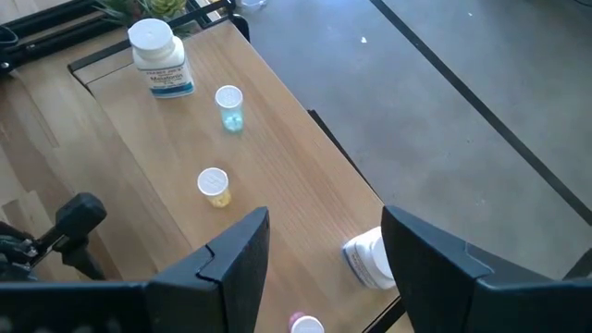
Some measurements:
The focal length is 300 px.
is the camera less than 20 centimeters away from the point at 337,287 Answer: no
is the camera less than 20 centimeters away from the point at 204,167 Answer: no
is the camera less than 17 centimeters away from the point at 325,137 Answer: no
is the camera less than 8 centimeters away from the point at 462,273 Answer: yes
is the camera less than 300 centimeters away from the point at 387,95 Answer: yes
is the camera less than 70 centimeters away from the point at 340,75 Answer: no
